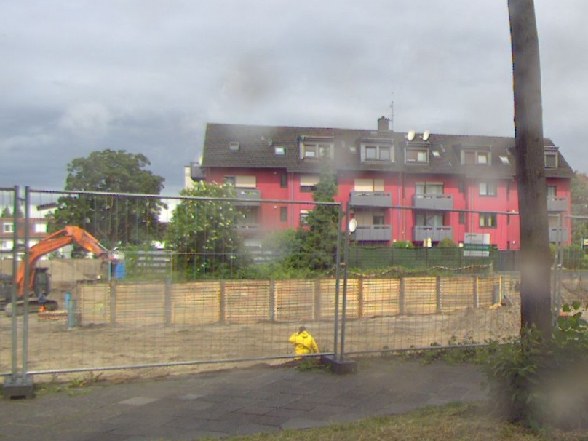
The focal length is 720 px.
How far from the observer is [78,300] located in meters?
41.7

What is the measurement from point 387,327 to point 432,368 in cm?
2833

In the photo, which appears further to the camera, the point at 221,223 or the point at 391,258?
the point at 391,258

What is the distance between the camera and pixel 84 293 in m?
41.8

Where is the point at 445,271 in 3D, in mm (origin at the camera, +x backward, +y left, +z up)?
(-49226, -10551, -3429)

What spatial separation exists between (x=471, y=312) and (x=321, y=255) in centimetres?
1326

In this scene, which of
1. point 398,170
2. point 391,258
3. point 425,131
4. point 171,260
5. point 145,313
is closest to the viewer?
point 145,313

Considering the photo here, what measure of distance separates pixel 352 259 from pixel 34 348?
2572 cm

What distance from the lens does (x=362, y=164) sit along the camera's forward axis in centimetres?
6352

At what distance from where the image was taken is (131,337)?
33813 mm

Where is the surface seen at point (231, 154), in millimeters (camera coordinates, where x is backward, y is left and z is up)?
(-62701, 5002, 5298)

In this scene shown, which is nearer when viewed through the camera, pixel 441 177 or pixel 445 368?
pixel 445 368

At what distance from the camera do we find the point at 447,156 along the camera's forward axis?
6558 centimetres

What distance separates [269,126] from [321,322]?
31.2 m

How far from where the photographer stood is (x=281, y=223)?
63.0 metres

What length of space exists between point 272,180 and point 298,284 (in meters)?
19.2

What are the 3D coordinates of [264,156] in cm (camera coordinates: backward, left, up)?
(-6227, 229, 515)

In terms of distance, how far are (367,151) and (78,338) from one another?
41011 millimetres

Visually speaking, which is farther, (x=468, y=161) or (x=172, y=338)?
(x=468, y=161)

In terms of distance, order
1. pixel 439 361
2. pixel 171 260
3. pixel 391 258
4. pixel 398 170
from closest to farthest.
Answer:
pixel 439 361 → pixel 171 260 → pixel 391 258 → pixel 398 170

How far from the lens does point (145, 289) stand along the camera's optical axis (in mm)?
42365

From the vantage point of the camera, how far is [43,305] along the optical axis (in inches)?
2186

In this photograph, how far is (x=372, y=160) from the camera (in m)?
63.4
